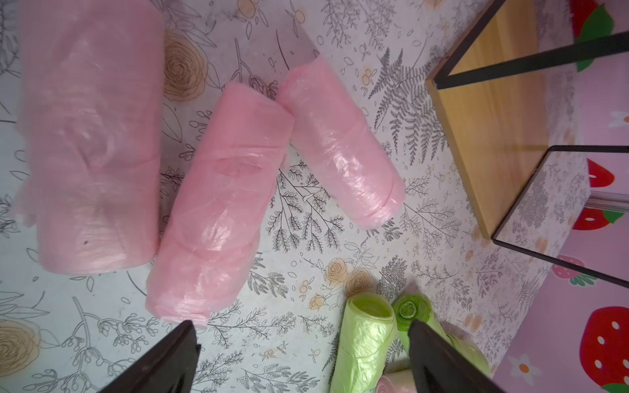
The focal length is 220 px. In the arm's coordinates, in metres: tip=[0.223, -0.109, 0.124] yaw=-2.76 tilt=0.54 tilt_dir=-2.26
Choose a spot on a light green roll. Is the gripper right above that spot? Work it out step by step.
Light green roll: pixel (411, 306)
Where the gripper would land: (257, 253)
Gap right in the picture ≈ 0.195 m
Gap up in the picture ≈ -0.111 m
Picture right, in the arm's axes = (cos(yaw), sin(yaw)) = (cos(-2.76), sin(-2.76)) = (-0.928, -0.372)
Picture up, in the arm's axes = (-sin(yaw), cos(yaw)) = (0.372, -0.928)
Move = gap right * picture right + gap up * picture up = 0.195 * (-0.928, -0.372) + (-0.111) * (0.372, -0.928) = (-0.222, 0.030) m
New position = tip + move = (0.223, -0.109) + (-0.222, 0.030) = (0.001, -0.079) m
Distance to move = sqrt((-0.222)^2 + 0.030^2) = 0.224 m
Lined up (within 0.02 m)? 0.224 >= 0.02, so no
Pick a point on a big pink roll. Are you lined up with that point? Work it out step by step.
Big pink roll: pixel (346, 159)
Where the gripper would land: (257, 253)
Gap right in the picture ≈ 0.065 m
Gap up in the picture ≈ 0.065 m
Picture right, in the arm's axes = (cos(yaw), sin(yaw)) = (cos(-2.76), sin(-2.76)) = (-0.928, -0.372)
Picture up, in the arm's axes = (-sin(yaw), cos(yaw)) = (0.372, -0.928)
Move = gap right * picture right + gap up * picture up = 0.065 * (-0.928, -0.372) + 0.065 * (0.372, -0.928) = (-0.036, -0.085) m
New position = tip + move = (0.223, -0.109) + (-0.036, -0.085) = (0.187, -0.194) m
Distance to move = sqrt((-0.036)^2 + (-0.085)^2) = 0.092 m
Lined up (within 0.02 m)? 0.092 >= 0.02, so no
